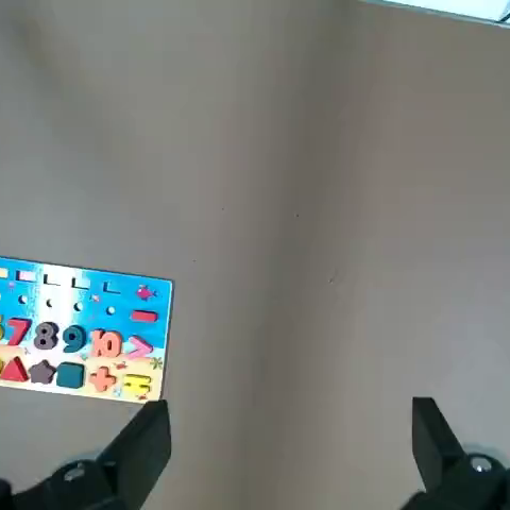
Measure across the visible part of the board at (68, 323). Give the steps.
Actual span ≈ 17.8 cm
Edges: (60, 392), (76, 268)
Span in pixels = √((76 − 60)² + (392 − 268)²) = 125 px
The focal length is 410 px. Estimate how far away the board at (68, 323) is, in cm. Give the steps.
Depth = focal length × actual span ÷ span in pixels = 410 × 17.8 ÷ 125 = 58.4 cm
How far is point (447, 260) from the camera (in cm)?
58.1
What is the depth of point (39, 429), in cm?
58.4
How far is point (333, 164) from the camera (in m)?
0.571
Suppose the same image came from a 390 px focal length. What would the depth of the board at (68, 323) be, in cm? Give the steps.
Depth = focal length × actual span ÷ span in pixels = 390 × 17.8 ÷ 125 = 55.5 cm
